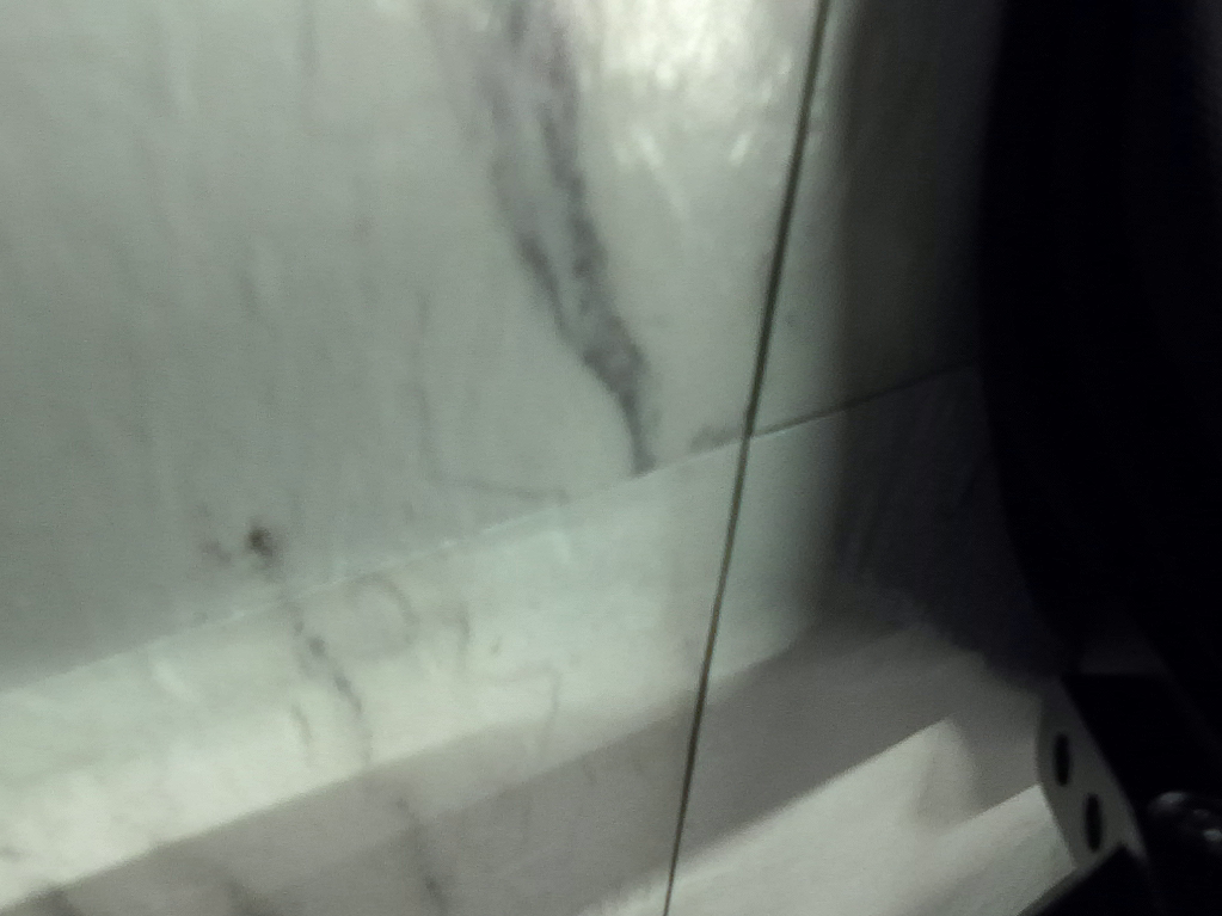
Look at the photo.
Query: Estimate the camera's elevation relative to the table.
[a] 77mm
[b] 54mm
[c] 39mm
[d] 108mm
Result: a
